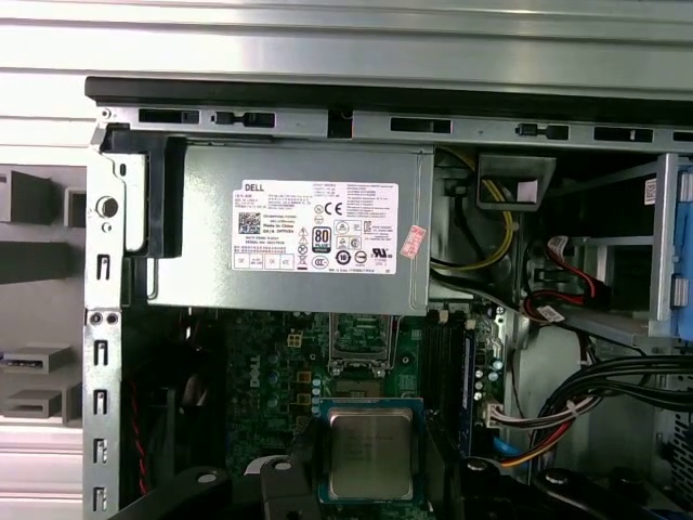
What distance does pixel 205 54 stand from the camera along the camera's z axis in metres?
0.352

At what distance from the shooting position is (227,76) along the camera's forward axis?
0.353m

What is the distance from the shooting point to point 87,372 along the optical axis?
0.617 ft

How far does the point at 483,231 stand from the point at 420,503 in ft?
0.818

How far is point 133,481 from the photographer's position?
0.198 meters

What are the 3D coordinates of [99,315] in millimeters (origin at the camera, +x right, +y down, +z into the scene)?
(-110, 22, 188)

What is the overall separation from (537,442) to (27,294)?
418 millimetres

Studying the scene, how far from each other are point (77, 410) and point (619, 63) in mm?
521

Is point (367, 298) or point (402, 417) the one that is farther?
point (367, 298)

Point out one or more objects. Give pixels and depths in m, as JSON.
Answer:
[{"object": "cpu", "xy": [370, 456], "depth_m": 0.149}, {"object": "green motherboard", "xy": [272, 369], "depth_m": 0.348}]

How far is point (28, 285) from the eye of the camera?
35.3 centimetres

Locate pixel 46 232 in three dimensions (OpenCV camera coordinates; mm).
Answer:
(-249, -27, 350)

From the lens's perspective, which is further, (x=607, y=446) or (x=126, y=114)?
(x=607, y=446)

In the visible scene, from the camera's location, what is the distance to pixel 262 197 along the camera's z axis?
0.201 meters

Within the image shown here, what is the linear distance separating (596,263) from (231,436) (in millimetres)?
332

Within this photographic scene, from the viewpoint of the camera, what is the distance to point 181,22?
35.1cm

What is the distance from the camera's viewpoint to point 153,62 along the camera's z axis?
35.2 cm

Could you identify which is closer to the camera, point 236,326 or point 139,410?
point 139,410
